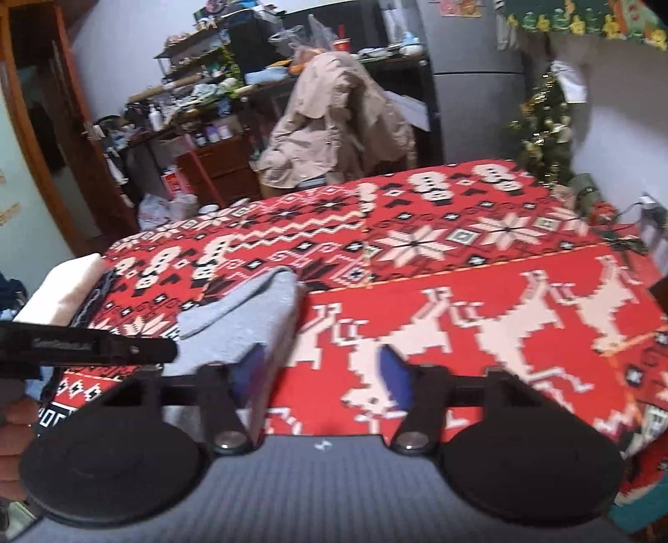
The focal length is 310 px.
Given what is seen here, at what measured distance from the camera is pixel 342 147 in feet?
3.247

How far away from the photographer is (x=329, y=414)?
22.6 cm

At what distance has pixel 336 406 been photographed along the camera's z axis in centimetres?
23.2

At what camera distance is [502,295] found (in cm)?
27.0

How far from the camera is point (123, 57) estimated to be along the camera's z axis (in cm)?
162.6

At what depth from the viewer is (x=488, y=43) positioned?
3.283ft

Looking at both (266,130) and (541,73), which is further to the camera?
(266,130)

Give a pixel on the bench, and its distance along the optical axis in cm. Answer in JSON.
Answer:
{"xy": [480, 334], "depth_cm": 24.5}

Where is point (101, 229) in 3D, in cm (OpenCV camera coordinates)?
(-219.7, -45.4, 250.9)

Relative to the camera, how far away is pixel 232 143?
169.7cm

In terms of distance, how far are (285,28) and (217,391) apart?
2.038 meters

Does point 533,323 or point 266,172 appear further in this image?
point 266,172

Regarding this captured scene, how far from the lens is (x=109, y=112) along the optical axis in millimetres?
1905

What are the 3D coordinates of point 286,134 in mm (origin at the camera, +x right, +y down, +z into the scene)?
(-141, -561, 1146)

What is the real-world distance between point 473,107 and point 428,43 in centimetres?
38.5

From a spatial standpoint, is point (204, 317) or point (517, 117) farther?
point (517, 117)

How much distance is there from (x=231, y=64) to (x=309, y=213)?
1.650 m

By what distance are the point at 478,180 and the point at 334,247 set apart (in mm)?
289
